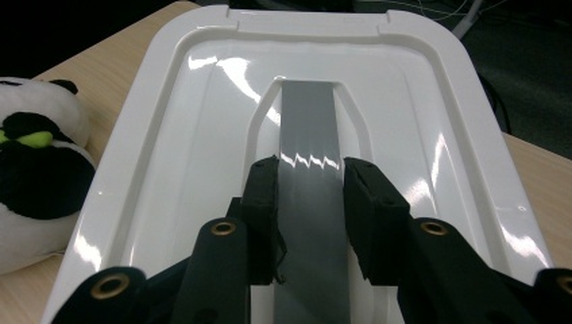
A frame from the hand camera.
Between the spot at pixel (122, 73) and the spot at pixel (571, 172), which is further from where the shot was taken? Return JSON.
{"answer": "spot at pixel (122, 73)"}
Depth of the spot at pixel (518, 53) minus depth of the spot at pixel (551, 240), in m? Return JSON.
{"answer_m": 1.234}
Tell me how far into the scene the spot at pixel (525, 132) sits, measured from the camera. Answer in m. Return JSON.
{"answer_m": 1.233}
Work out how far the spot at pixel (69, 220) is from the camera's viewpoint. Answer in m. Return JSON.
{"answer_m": 0.273}
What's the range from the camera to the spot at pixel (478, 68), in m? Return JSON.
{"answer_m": 1.472}
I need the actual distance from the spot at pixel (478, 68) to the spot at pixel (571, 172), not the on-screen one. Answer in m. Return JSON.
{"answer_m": 1.357}
